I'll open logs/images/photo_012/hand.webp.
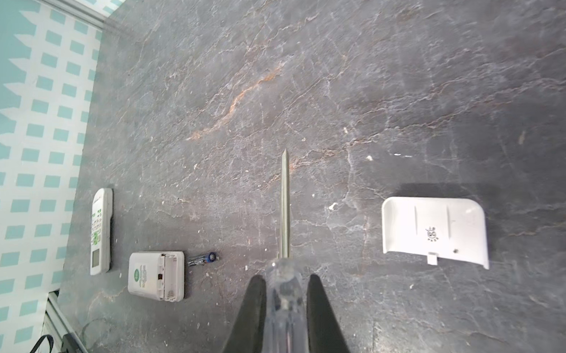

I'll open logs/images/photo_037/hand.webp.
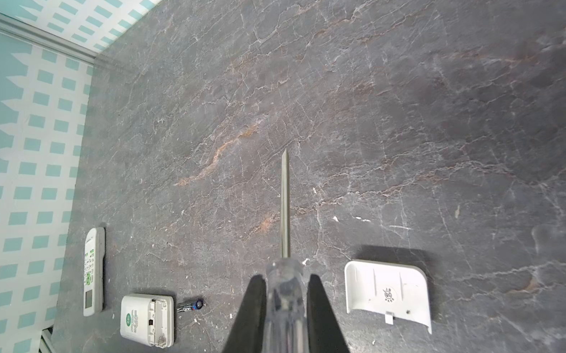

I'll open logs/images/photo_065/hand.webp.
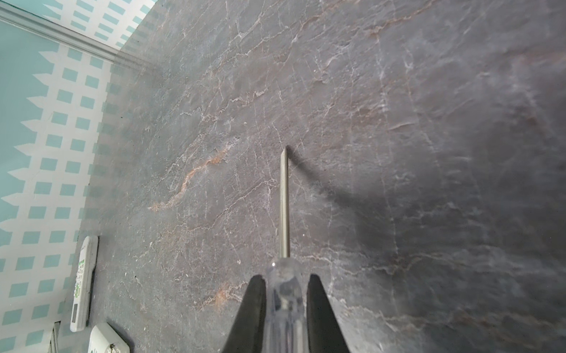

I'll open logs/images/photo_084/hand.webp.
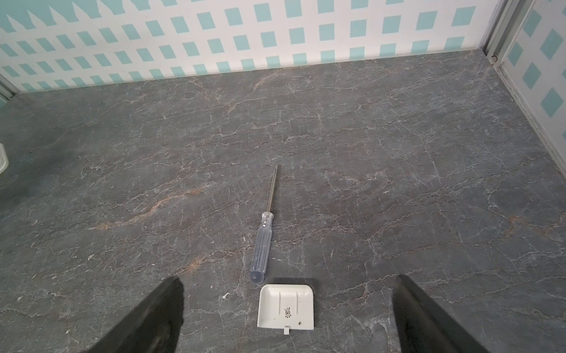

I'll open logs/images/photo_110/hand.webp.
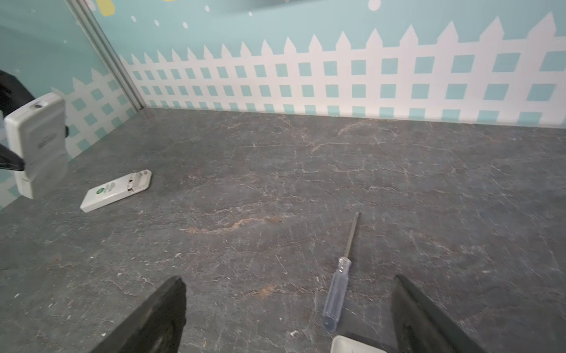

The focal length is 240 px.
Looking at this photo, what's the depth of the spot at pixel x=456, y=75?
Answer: 42 centimetres
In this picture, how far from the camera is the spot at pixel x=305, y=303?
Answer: 29 centimetres
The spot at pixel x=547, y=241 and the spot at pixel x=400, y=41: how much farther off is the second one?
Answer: 15 centimetres
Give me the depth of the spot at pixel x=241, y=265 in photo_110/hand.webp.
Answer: 34 centimetres
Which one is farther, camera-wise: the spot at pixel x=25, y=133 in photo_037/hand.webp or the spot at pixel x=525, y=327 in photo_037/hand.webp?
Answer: The spot at pixel x=25, y=133 in photo_037/hand.webp
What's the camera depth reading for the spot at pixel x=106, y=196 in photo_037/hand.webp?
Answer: 52 centimetres
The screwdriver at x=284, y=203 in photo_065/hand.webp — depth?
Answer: 14 centimetres
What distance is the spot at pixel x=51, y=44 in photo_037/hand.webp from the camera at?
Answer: 66 centimetres
